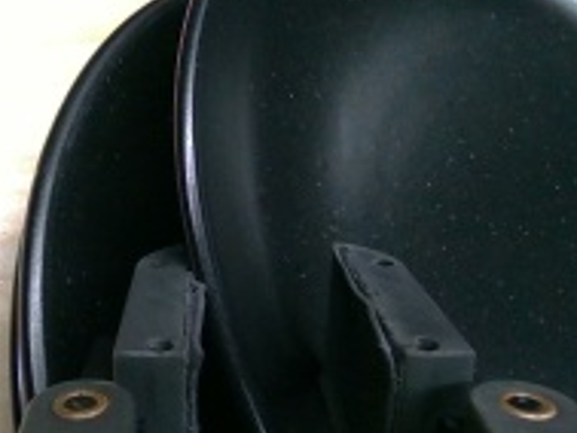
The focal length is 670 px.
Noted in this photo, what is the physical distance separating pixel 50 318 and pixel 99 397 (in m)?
0.020

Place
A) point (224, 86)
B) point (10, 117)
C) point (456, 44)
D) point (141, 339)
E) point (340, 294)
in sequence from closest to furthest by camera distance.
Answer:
point (141, 339), point (340, 294), point (224, 86), point (10, 117), point (456, 44)

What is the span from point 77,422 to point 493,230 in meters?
0.132

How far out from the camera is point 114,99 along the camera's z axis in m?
0.106

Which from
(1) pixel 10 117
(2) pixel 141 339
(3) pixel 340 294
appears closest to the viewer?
(2) pixel 141 339

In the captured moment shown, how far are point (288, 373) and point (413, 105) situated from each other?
98 mm

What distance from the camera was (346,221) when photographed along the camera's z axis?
0.142 m

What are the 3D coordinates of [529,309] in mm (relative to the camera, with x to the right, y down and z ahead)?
(58, 23, 168)

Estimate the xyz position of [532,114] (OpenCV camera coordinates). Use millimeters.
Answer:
(67, -28, 197)

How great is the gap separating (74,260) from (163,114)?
0.040 m

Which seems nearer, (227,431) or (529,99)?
(227,431)

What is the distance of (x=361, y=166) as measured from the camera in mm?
156

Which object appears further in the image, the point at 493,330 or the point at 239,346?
the point at 493,330

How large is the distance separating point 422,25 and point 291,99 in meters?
0.061

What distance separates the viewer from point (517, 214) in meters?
0.179

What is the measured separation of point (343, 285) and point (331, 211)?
4.3 centimetres

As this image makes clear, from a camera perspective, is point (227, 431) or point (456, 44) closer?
point (227, 431)

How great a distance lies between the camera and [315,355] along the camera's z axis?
110 millimetres

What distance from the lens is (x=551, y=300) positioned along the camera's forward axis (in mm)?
172

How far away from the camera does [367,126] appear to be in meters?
0.164

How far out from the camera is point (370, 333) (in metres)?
0.085

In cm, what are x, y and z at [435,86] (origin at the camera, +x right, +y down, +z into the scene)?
(3.7, -3.3, 18.2)

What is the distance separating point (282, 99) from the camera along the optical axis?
0.141m
